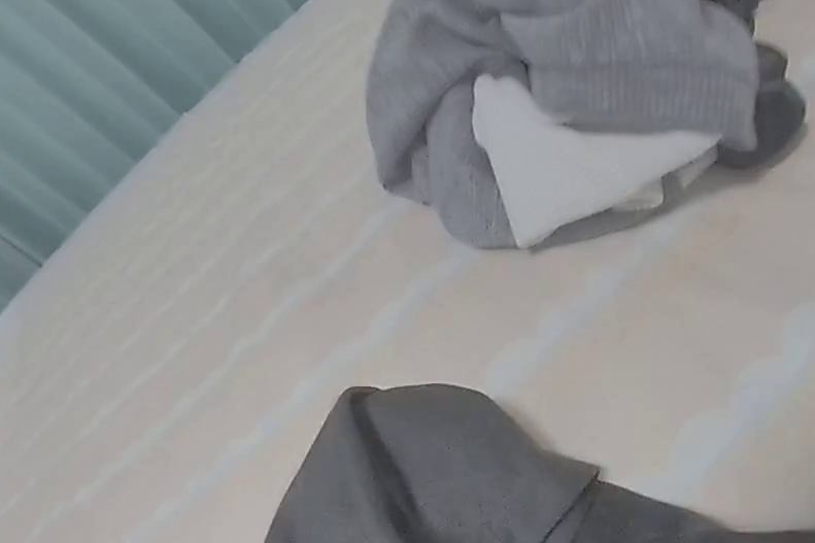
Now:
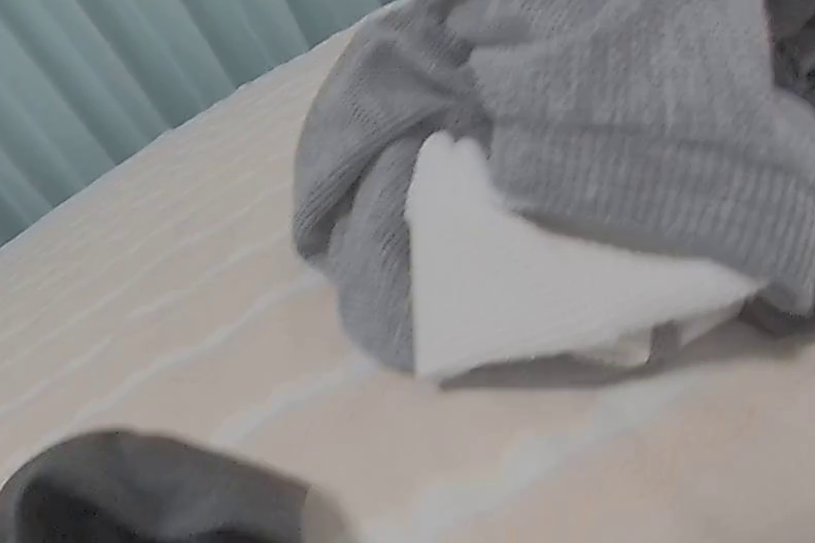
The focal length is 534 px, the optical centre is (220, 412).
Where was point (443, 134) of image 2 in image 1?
[486, 75]
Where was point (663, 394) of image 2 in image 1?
[678, 219]
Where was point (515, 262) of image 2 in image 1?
[565, 156]
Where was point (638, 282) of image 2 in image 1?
[645, 152]
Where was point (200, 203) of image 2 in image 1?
[263, 170]
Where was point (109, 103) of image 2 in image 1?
[116, 105]
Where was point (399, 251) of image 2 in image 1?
[479, 166]
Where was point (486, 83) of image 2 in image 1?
[525, 45]
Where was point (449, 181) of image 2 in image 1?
[505, 111]
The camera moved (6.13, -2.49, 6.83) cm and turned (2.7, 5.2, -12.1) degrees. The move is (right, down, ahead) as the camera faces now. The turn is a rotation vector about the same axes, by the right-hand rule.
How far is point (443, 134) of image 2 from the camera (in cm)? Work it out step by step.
Same point in image 1: (486, 75)
Lens distortion: too large to triangulate
Estimated depth ≈ 16.8 cm
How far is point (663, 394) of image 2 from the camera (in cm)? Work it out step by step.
Same point in image 1: (678, 219)
Lens distortion: too large to triangulate
Estimated depth ≈ 11.7 cm
